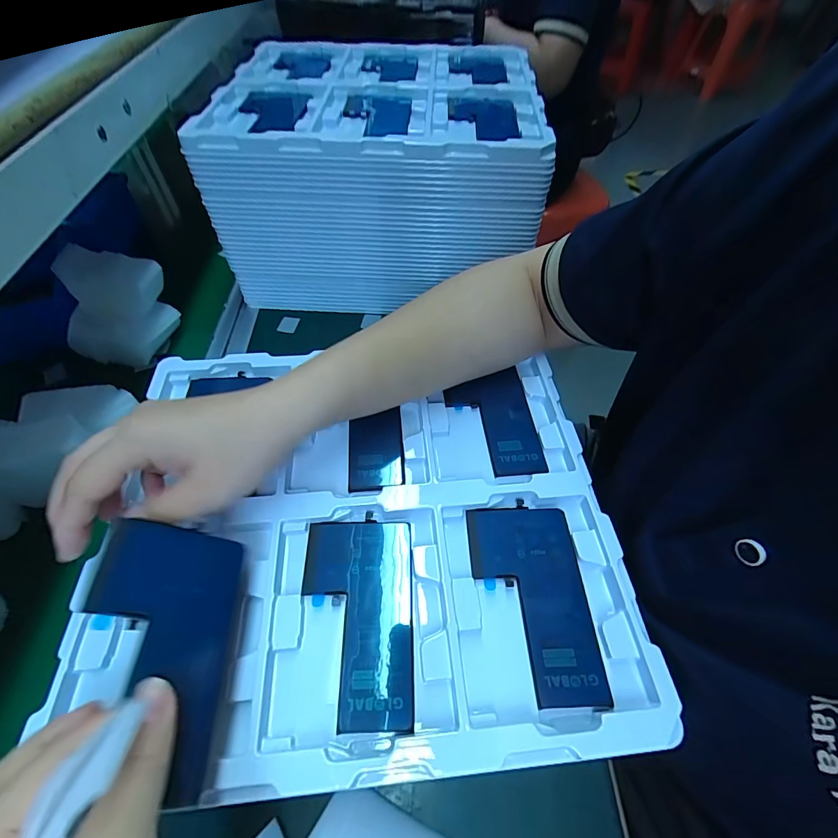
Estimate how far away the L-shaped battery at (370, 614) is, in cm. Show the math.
Edges: (354, 522), (360, 733)
True span ~ 12.2 cm
Span in the image = sqrt((360 - 354)**2 + (733 - 522)**2) = 211 px
Focal length ~ 410 px
Depth = focal length * true span / span in the image = 410 * 12.2 / 211 = 23.7 cm
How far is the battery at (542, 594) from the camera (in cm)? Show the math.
Edges: (510, 508), (560, 709)
True span ~ 12.2 cm
Span in the image = sqrt((560 - 510)**2 + (709 - 508)**2) = 207 px
Depth = focal length * true span / span in the image = 410 * 12.2 / 207 = 24.2 cm
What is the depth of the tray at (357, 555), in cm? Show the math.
Edges: (20, 738), (612, 530)
True span ~ 41.4 cm
Span in the image = sqrt((612 - 20)**2 + (738 - 530)**2) = 627 px
Depth = focal length * true span / span in the image = 410 * 41.4 / 627 = 27.1 cm
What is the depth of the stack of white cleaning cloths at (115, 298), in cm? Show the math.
Edges: (70, 318), (180, 317)
True span ~ 11.2 cm
Span in the image = sqrt((180 - 70)**2 + (318 - 317)**2) = 110 px
Depth = focal length * true span / span in the image = 410 * 11.2 / 110 = 41.7 cm
